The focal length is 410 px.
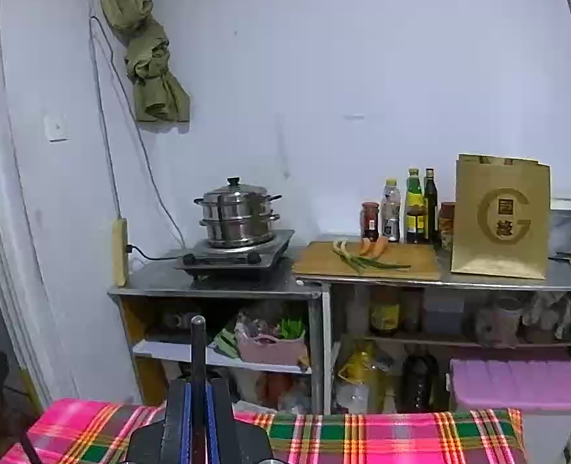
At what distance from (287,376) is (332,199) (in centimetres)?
68.1

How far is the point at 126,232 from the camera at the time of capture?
1353mm

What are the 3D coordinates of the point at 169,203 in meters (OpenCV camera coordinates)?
(-0.497, -0.127, 1.692)

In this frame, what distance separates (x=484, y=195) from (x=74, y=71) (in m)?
1.31

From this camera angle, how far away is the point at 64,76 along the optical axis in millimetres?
1127

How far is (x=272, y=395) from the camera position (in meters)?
1.48

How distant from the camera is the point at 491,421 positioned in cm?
51.1

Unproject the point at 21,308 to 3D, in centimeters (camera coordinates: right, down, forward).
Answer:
(-78.8, 21.5, 101.4)

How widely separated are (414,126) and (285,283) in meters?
0.76

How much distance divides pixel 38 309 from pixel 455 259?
4.062 feet

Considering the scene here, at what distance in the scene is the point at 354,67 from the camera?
1.42 meters

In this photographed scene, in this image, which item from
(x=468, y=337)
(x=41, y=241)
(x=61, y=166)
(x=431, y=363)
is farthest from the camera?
(x=431, y=363)

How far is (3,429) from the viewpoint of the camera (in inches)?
54.37

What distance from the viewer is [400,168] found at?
145.3 centimetres

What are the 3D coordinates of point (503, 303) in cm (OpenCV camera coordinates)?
(83.4, 22.7, 134.3)

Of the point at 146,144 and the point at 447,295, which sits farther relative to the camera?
the point at 146,144

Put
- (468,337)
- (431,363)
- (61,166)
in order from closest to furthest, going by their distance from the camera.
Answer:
(61,166) → (468,337) → (431,363)

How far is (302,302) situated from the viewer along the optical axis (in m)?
1.24

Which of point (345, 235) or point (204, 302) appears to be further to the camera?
point (345, 235)

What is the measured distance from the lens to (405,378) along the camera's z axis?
1.49 m

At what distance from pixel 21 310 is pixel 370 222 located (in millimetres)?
1235

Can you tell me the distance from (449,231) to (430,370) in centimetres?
53.7
